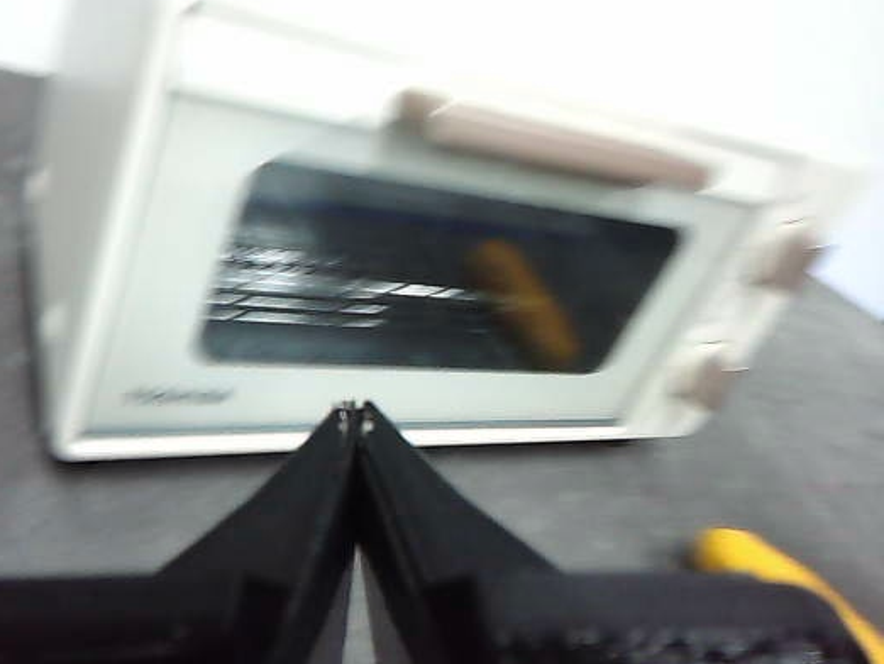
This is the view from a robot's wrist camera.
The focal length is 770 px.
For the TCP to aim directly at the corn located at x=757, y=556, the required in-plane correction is twenty centimetres right and nineteen centimetres down.
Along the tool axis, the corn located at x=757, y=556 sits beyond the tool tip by twenty centimetres.
